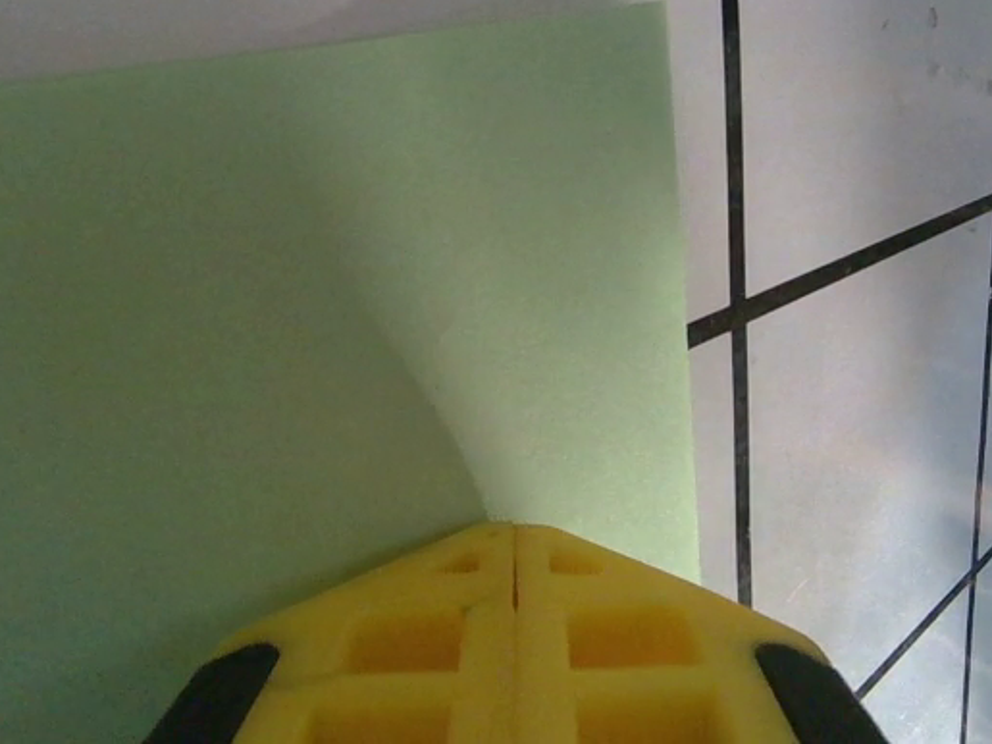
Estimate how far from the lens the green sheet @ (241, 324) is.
6.8 cm
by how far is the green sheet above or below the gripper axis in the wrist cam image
Up by 3.9 cm
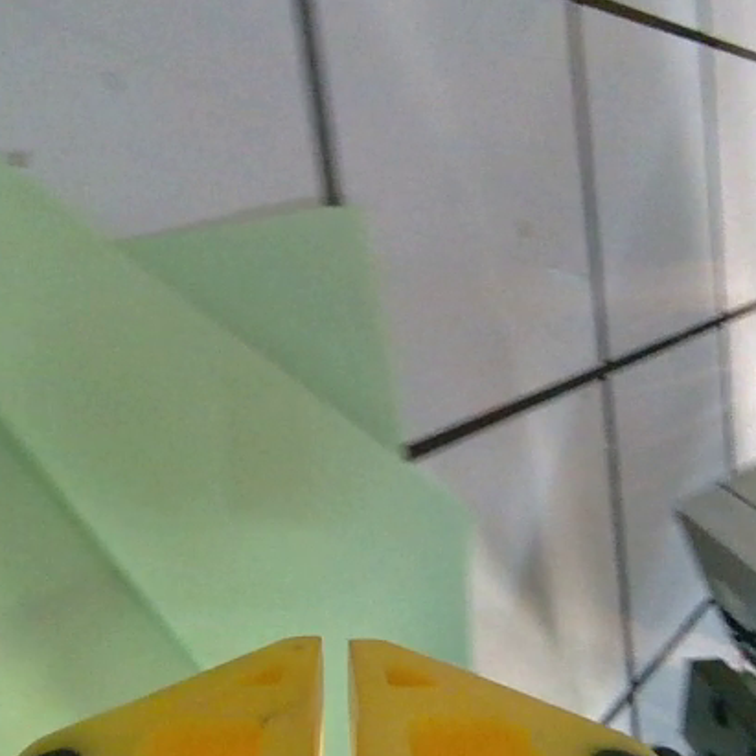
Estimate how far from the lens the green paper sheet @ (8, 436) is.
9.1 cm
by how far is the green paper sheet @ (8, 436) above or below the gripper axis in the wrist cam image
Up by 2.9 cm
